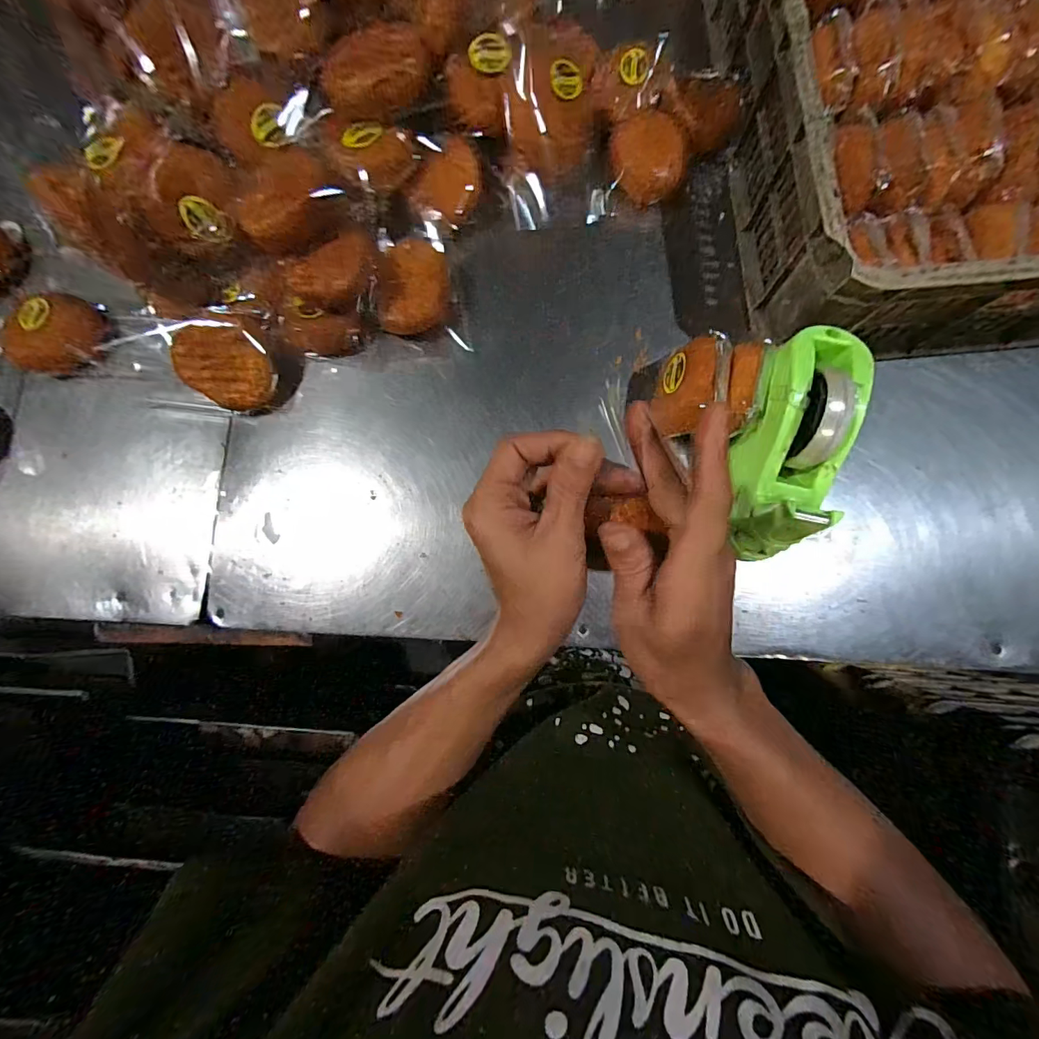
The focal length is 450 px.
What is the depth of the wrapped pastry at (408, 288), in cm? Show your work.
Endpoints: (413, 238), (413, 337)
True span ~ 10.8 cm
Span in pixels = 337 - 238 = 99 px
Distance = focal length * true span / span in pixels = 450 * 10.8 / 99 = 49.1 cm
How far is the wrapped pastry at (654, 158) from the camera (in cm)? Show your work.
Endpoints: (647, 109), (647, 207)
True span ~ 11.0 cm
Span in pixels = 207 - 109 = 98 px
Distance = focal length * true span / span in pixels = 450 * 11.0 / 98 = 50.5 cm
